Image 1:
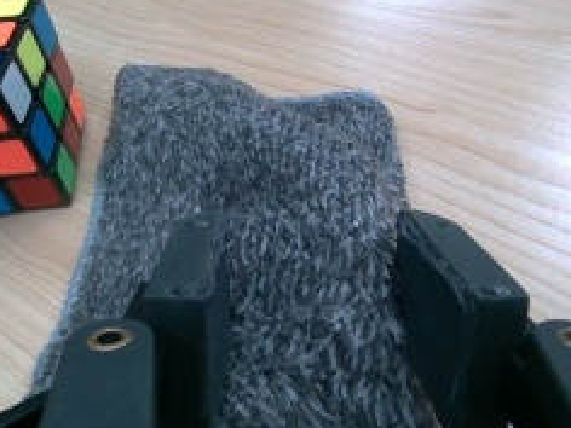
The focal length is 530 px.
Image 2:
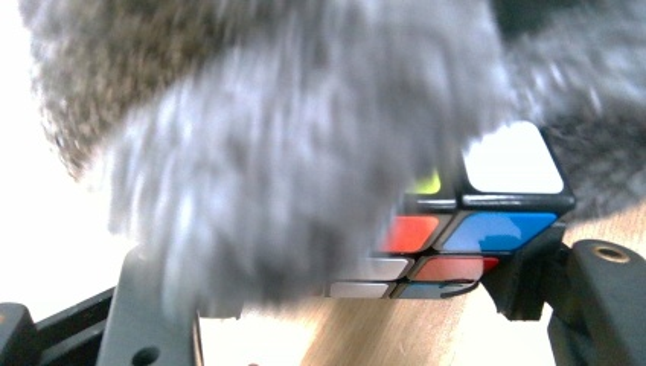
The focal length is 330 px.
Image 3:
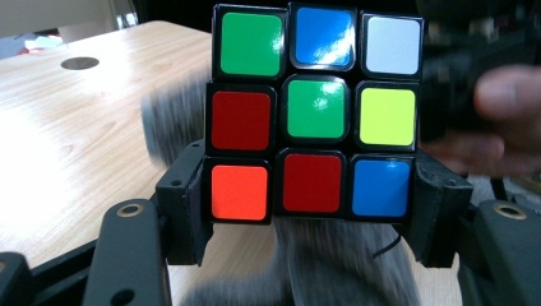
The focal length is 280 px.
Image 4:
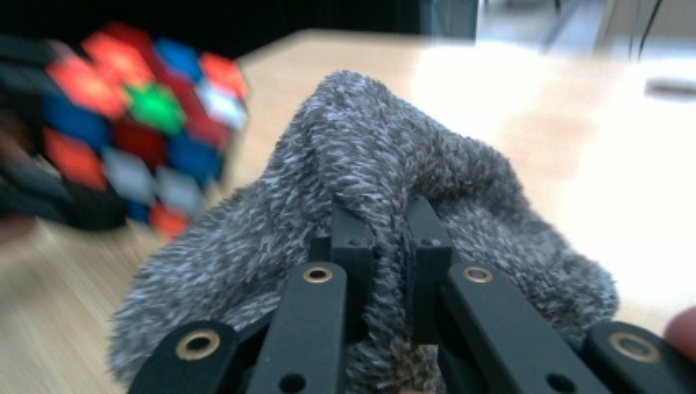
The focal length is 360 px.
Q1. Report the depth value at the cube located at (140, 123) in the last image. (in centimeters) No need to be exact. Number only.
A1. 13

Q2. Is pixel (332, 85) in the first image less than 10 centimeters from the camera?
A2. no

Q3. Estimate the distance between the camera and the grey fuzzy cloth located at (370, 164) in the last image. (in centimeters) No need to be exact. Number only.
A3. 9

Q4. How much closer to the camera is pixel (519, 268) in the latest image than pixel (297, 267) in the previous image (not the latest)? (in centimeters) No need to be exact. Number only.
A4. 7

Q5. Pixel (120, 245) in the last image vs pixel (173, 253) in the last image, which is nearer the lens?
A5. pixel (173, 253) in the last image

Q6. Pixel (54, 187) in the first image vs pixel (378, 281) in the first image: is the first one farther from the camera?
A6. yes

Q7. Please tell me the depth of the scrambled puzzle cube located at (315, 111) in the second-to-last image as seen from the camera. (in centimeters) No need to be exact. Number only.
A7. 8

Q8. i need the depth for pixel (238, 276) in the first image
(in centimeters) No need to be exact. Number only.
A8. 11

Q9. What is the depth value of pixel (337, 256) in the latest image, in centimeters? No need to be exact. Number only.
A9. 8

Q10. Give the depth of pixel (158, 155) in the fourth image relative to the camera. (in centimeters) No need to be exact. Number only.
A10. 13

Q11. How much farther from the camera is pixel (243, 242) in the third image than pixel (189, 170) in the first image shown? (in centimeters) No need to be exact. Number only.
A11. 4

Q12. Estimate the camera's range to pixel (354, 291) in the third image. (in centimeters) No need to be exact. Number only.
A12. 17

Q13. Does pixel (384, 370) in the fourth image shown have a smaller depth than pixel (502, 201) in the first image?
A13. yes

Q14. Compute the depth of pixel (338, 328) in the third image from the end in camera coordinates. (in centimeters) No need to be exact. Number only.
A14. 12

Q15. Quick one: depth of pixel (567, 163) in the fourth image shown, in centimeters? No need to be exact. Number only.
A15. 26

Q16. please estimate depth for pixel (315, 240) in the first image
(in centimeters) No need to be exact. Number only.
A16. 12

